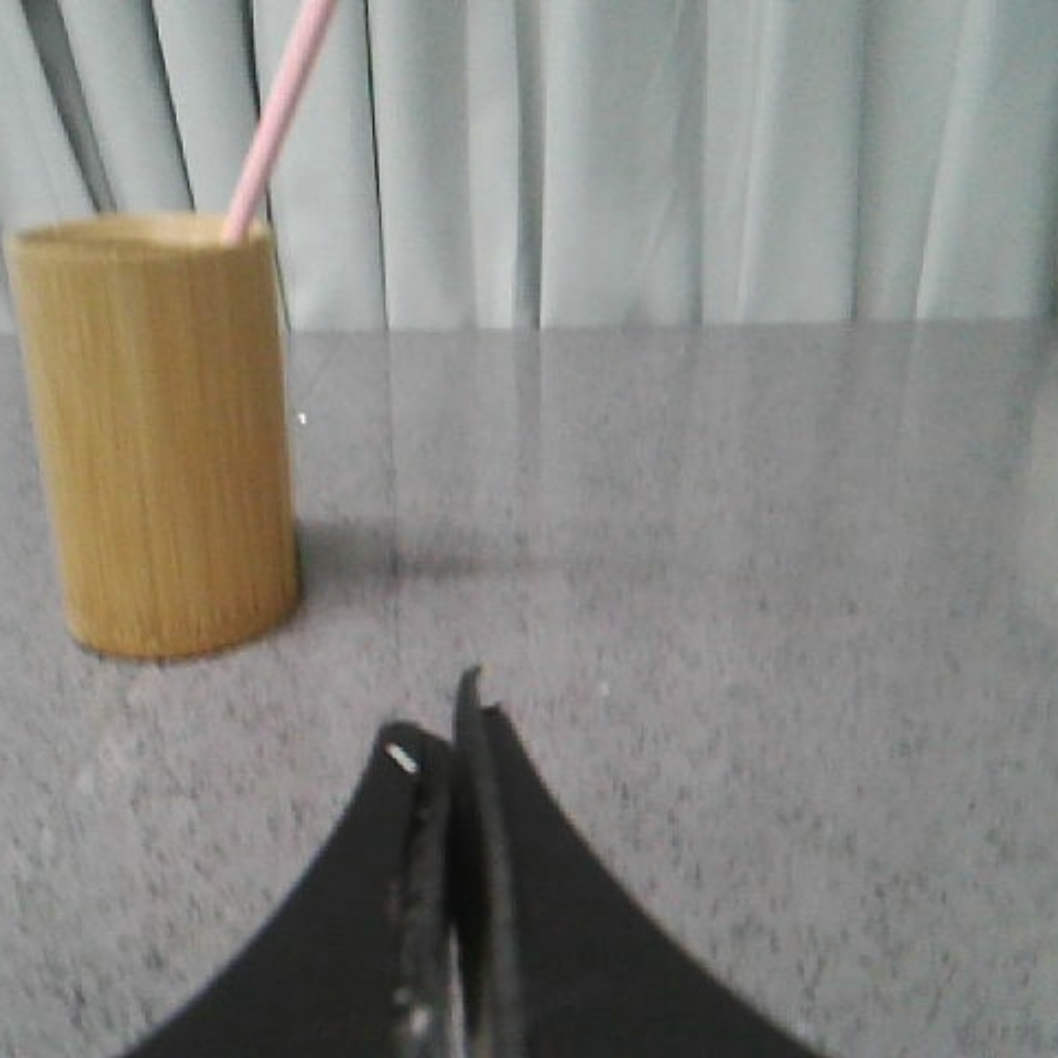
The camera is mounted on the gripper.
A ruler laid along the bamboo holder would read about 6.0 in.
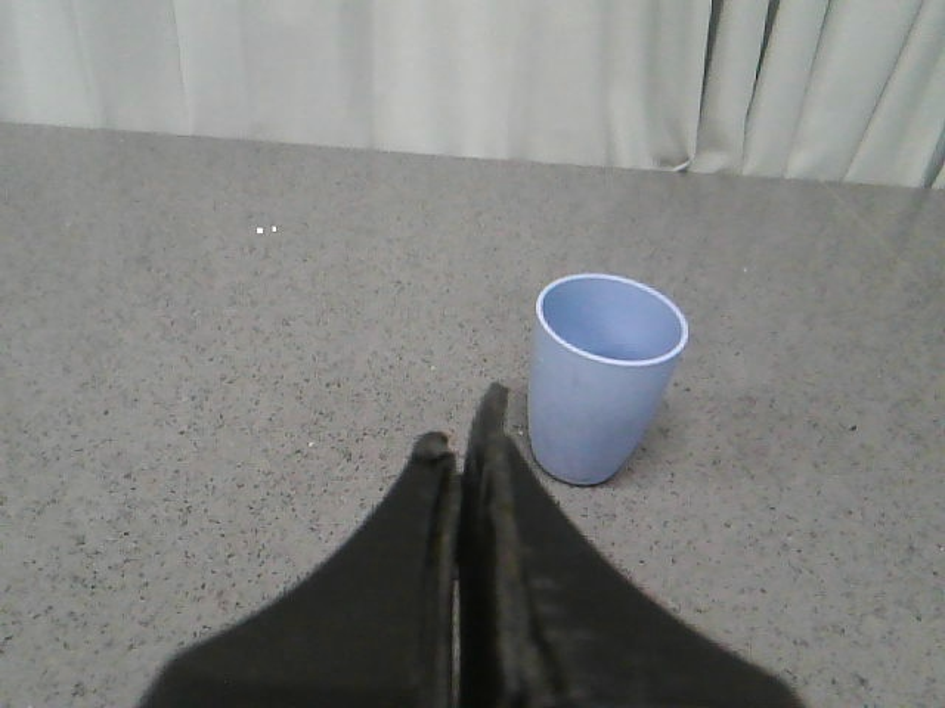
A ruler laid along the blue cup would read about 4.6 in.
